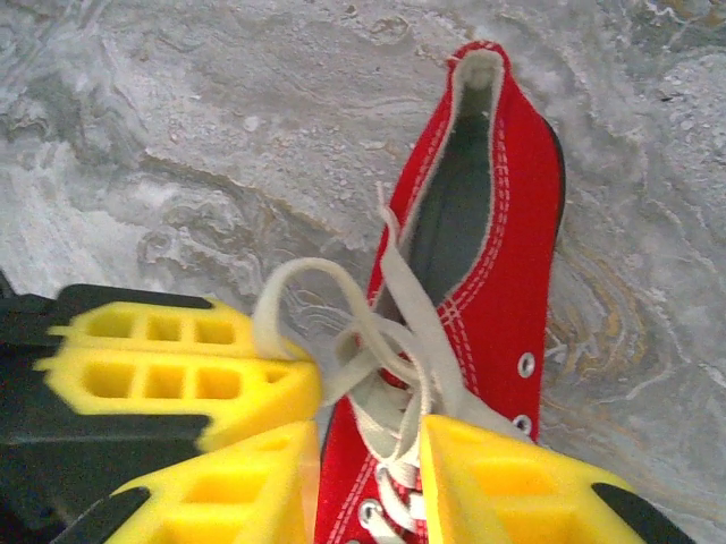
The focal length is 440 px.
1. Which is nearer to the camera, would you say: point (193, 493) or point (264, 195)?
point (193, 493)
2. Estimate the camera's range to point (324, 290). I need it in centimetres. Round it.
about 22 cm
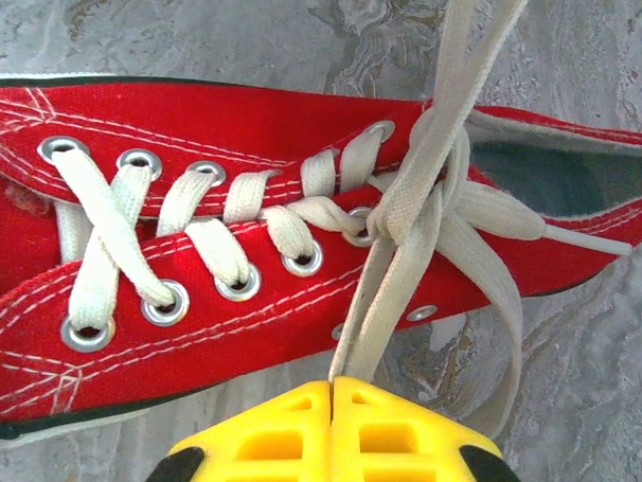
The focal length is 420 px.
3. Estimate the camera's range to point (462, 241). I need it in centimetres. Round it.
about 9 cm
